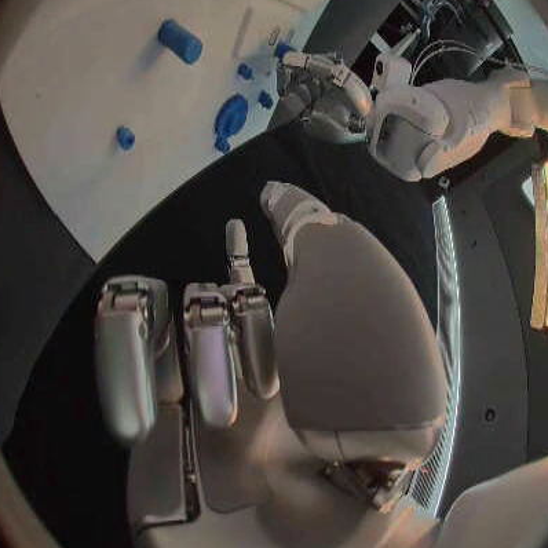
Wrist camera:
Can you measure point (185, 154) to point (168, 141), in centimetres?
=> From point (185, 154) to point (168, 141) it is 4.6 cm.
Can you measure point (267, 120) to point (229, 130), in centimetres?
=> From point (267, 120) to point (229, 130) it is 15.9 cm.
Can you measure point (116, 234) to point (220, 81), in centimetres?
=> From point (116, 234) to point (220, 81) it is 20.6 cm.
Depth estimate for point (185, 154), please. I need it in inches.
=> In camera coordinates, point (185, 154) has a depth of 8.8 in.
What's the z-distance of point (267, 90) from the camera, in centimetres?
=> Relative to the camera, point (267, 90) sits at a depth of 26.2 cm.
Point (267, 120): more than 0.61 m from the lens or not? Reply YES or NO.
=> NO
